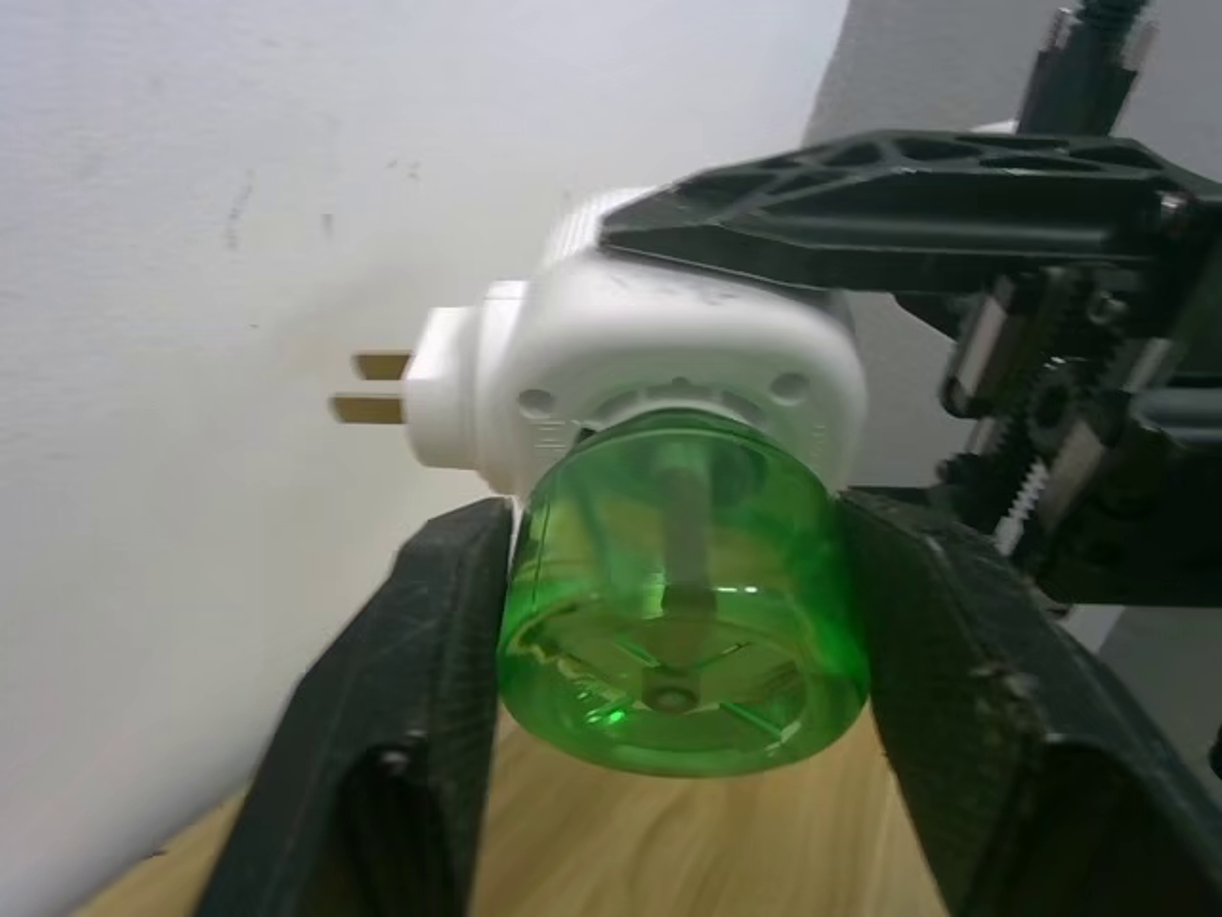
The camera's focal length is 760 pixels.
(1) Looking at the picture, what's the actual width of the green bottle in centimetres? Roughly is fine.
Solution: 4
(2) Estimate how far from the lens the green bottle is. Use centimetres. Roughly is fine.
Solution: 8
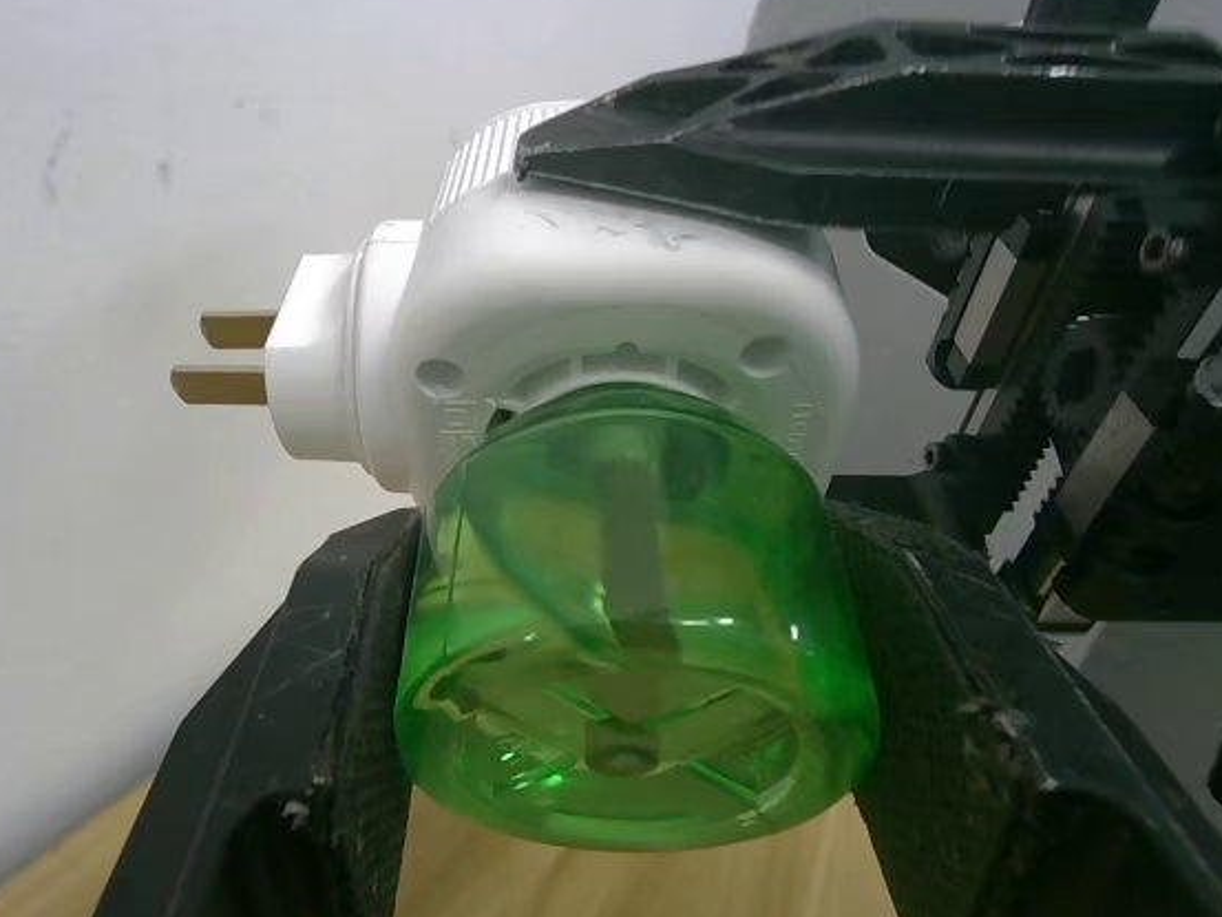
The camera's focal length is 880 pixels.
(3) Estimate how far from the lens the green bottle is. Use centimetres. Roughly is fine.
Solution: 7
